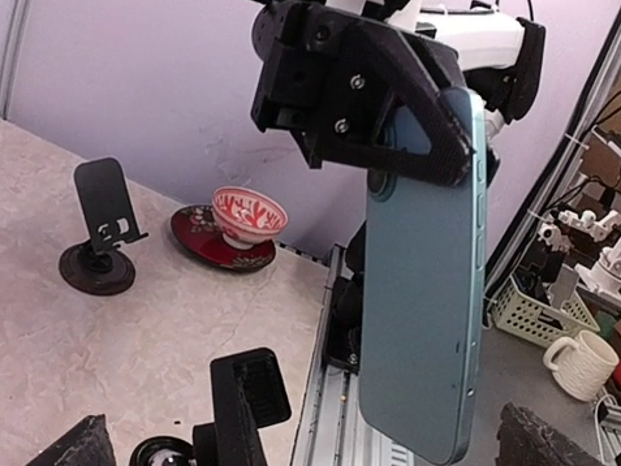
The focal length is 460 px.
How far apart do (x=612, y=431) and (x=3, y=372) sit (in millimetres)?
848

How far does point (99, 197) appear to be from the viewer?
1.500 feet

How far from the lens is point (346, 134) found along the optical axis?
0.197 m

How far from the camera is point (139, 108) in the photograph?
756 mm

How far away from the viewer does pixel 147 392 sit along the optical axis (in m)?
0.393

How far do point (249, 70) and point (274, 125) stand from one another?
1.779 feet

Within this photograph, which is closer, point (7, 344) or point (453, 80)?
point (453, 80)

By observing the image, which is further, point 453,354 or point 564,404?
point 564,404

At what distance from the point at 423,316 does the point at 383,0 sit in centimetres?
14.8

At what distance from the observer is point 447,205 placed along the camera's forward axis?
162mm

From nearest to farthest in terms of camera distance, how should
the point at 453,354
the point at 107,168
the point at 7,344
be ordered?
the point at 453,354 < the point at 7,344 < the point at 107,168

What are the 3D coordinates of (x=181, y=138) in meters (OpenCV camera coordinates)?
(-0.224, -0.163, 0.769)

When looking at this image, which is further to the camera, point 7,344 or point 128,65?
point 128,65

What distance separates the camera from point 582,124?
654 mm

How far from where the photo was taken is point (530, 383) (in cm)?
65.2

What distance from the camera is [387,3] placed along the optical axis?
0.644ft

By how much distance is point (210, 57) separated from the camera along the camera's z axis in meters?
0.708

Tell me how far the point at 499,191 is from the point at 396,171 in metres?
0.637

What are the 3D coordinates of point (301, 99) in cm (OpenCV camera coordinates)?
(-0.4, -6.1, 20.3)

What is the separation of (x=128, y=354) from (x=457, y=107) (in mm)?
390

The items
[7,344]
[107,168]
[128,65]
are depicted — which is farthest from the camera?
[128,65]

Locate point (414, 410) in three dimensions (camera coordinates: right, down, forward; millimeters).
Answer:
(42, 71, 172)

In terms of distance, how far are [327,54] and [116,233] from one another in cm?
37.0
